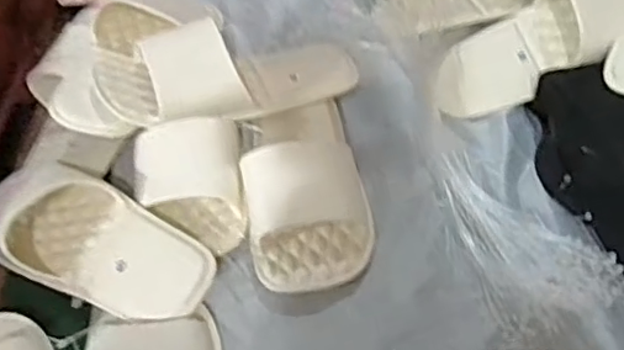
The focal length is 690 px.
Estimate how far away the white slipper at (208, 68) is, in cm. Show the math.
Edges: (93, 78), (355, 64)
True span across the line of sight ≈ 25.2 cm
Apparent span = √((355 - 93)² + (78 - 64)²) = 262 px
Depth = focal length × true span / apparent span = 690 × 25.2 / 262 = 66.4 cm
